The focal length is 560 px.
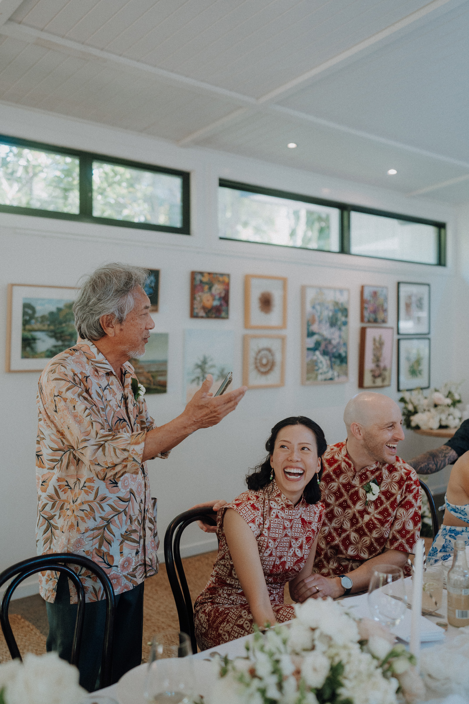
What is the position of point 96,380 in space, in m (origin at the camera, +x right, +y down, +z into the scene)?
(-0.47, 0.10, 1.94)

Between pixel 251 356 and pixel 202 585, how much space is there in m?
1.75

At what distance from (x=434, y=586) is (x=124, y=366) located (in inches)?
52.7

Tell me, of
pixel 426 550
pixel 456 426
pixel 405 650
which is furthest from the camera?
pixel 456 426

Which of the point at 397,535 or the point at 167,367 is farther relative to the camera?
the point at 167,367

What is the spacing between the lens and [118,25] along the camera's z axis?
2506mm

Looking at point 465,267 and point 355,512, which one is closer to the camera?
point 355,512

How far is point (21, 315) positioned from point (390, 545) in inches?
99.3

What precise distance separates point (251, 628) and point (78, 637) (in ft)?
1.79

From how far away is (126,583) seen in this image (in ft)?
6.28

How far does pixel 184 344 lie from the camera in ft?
13.9

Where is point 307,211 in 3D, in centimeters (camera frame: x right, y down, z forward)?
(65, -126, 505)

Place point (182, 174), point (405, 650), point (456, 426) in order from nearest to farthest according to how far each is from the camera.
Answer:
point (405, 650), point (182, 174), point (456, 426)

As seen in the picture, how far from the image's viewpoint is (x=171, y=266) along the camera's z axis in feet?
13.7

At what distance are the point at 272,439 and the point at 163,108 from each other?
235 cm

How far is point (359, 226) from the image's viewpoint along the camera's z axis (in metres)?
5.48

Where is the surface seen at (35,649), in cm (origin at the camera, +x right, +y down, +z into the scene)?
(-104, 155, 293)

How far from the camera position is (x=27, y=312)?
3.53m

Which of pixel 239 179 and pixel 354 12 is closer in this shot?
pixel 354 12

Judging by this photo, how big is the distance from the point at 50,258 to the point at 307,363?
2.34 m

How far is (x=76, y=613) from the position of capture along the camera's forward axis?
1847 millimetres

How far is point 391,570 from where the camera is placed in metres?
1.30

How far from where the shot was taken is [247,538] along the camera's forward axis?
1882 millimetres
